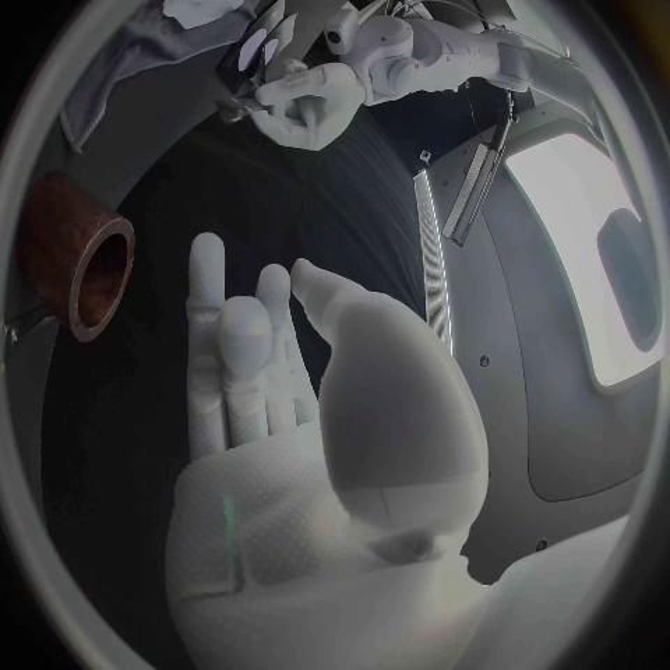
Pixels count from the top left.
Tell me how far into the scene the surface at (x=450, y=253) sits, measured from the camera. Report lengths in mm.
It's roughly 1594 millimeters from the lens.

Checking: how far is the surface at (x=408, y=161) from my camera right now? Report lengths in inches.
87.7 inches from the camera.

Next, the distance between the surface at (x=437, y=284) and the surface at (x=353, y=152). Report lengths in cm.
It comes to 120.6 centimeters.

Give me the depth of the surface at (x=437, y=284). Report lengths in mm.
Its depth is about 1607 millimeters.

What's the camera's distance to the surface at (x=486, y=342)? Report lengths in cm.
Somewhere near 111.3 centimeters.

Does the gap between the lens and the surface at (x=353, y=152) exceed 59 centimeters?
Yep

